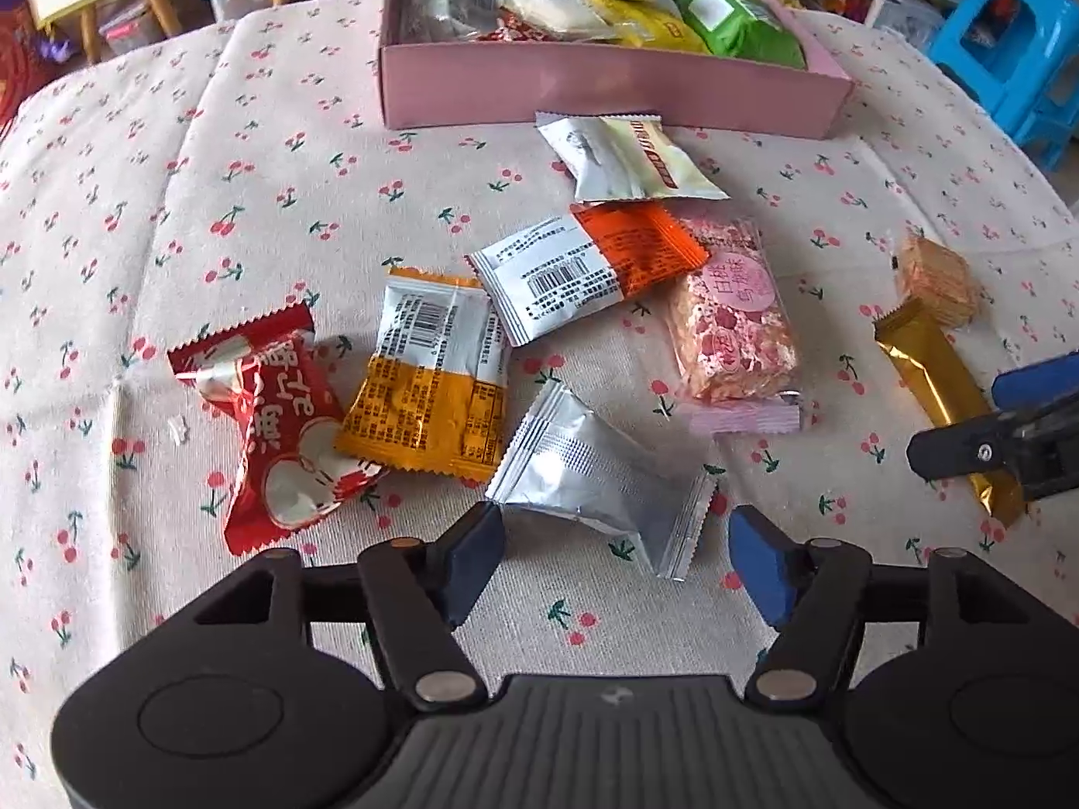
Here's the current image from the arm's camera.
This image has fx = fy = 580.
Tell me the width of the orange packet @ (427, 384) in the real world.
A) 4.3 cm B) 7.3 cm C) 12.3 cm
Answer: A
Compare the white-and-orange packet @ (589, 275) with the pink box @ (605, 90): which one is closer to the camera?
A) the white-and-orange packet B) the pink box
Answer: A
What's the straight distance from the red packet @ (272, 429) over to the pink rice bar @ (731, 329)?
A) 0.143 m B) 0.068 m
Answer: A
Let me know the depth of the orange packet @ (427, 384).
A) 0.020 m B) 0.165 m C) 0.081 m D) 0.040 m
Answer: B
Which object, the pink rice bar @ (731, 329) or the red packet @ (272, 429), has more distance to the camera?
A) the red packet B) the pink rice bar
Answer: B
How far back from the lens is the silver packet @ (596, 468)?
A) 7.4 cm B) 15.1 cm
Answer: B
